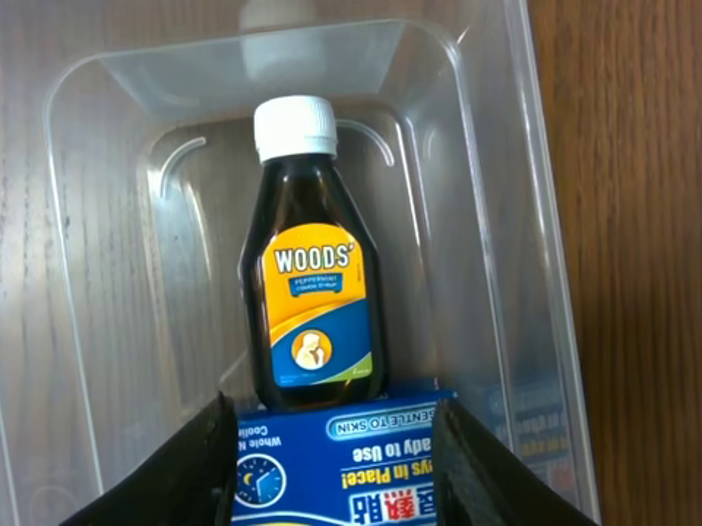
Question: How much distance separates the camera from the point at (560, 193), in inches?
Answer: Roughly 8.4 in.

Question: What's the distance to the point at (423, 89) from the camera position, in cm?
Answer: Roughly 20.7 cm.

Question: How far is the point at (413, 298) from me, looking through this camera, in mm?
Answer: Roughly 207 mm.

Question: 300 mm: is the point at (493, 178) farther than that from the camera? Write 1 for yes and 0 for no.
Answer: 0

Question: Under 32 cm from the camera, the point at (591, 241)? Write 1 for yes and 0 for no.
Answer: 1

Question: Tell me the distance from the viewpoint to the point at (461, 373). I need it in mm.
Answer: Roughly 210 mm.

